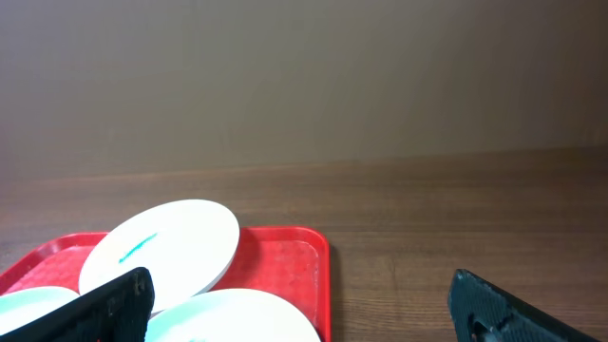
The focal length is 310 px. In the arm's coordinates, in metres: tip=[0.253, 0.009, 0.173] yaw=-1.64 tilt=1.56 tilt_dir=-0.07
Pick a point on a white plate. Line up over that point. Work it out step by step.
White plate: pixel (166, 241)
Where the gripper would land: below the picture
Error right in the picture ≈ -0.198 m
Error up in the picture ≈ 0.260 m
Picture right, in the arm's axes = (cos(yaw), sin(yaw)) = (cos(-1.64), sin(-1.64)) = (-0.069, -0.998)
Picture up, in the arm's axes = (-sin(yaw), cos(yaw)) = (0.998, -0.069)
Move = error right * picture right + error up * picture up = -0.198 * (-0.069, -0.998) + 0.260 * (0.998, -0.069) = (0.273, 0.180) m
Goal = tip + move = (0.253, 0.009) + (0.273, 0.180) = (0.526, 0.189) m
Length of the move = sqrt(0.273^2 + 0.180^2) = 0.327 m
Lined up before the move (within 0.02 m)? 0.327 >= 0.02, so no
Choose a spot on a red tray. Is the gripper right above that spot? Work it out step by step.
Red tray: pixel (286, 256)
Where the gripper would land: below the picture
Error right in the picture ≈ -0.037 m
Error up in the picture ≈ 0.227 m
Picture right, in the arm's axes = (cos(yaw), sin(yaw)) = (cos(-1.64), sin(-1.64)) = (-0.069, -0.998)
Picture up, in the arm's axes = (-sin(yaw), cos(yaw)) = (0.998, -0.069)
Move = error right * picture right + error up * picture up = -0.037 * (-0.069, -0.998) + 0.227 * (0.998, -0.069) = (0.229, 0.021) m
Goal = tip + move = (0.253, 0.009) + (0.229, 0.021) = (0.482, 0.030) m
Length of the move = sqrt(0.229^2 + 0.021^2) = 0.230 m
Lined up (within 0.02 m)? 0.230 >= 0.02, so no
